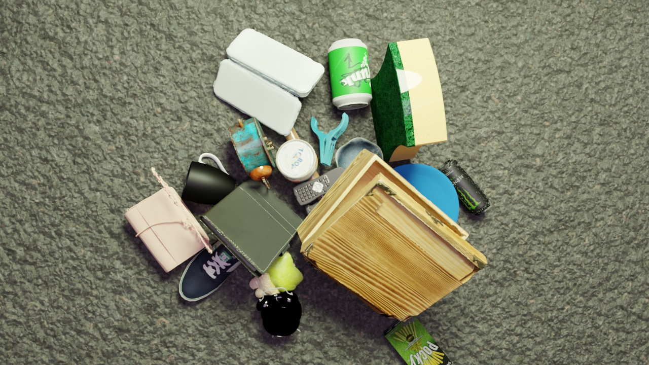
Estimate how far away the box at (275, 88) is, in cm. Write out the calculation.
Endpoints: (226, 48), (308, 94)
Physical size ≈ 20.1 cm
Apparent size = √((308 - 226)² + (94 - 48)²) = 94 px
Focal length ≈ 470 px
Depth = focal length · physical size / apparent size = 470 · 20.1 / 94 = 100.5 cm
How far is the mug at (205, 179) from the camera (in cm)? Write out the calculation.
Endpoints: (182, 199), (223, 166)
Physical size ≈ 11.2 cm
Apparent size = √((223 - 182)² + (199 - 166)²) = 53 px
Depth = focal length · physical size / apparent size = 470 · 11.2 / 53 = 99.3 cm
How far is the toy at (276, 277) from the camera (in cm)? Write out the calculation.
Endpoints: (256, 296), (295, 264)
Physical size ≈ 11.1 cm
Apparent size = √((295 - 256)² + (296 - 264)²) = 50 px
Depth = focal length · physical size / apparent size = 470 · 11.1 / 50 = 104.3 cm
